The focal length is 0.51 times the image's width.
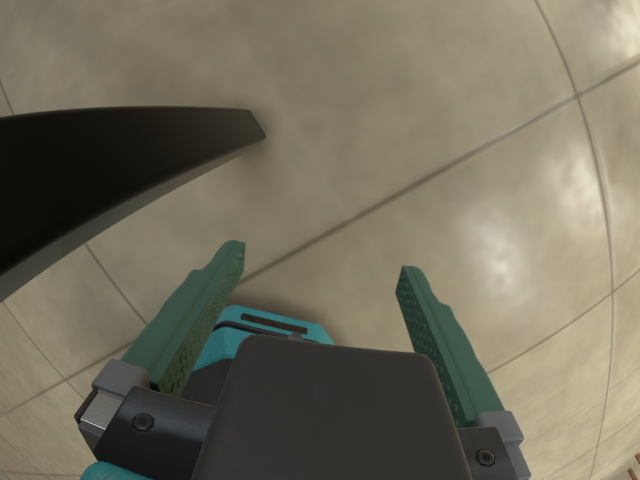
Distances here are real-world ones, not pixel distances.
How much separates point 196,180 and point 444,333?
61.8 cm

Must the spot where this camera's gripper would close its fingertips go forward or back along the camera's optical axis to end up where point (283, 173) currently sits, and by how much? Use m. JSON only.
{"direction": "forward", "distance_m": 0.454}

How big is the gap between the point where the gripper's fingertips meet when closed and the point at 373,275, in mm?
545

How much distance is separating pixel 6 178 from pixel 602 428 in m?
2.021

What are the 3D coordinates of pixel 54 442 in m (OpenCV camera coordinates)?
(-1.470, 1.121, 1.146)

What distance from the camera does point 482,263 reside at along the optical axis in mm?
682

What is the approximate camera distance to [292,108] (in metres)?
0.576

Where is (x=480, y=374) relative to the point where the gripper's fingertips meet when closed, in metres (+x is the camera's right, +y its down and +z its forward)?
(0.049, 0.028, -0.079)

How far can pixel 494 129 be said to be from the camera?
0.574m

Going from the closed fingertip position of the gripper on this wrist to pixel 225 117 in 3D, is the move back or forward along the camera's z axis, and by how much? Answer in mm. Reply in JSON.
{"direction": "forward", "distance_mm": 239}

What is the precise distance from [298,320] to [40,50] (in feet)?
3.036

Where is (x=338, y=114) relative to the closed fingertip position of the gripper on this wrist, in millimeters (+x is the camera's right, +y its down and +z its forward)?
(33, -247, 410)

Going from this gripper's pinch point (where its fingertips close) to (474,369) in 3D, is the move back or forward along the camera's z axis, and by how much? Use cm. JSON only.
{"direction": "back", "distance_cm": 7.7}

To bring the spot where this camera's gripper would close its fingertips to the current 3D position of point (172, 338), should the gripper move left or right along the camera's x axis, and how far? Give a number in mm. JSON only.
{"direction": "left", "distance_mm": 45}

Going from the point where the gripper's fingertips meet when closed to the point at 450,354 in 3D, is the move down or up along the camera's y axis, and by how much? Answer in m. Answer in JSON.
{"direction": "down", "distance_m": 0.024}

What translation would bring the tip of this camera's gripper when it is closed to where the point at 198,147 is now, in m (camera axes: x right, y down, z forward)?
(-0.114, -0.101, 0.116)

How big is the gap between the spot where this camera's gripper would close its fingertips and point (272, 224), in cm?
50.4

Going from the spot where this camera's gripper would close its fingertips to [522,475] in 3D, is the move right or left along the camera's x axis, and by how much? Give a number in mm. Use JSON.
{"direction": "right", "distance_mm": 47}

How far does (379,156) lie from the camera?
60.5 centimetres

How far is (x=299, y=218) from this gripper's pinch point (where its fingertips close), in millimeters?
492
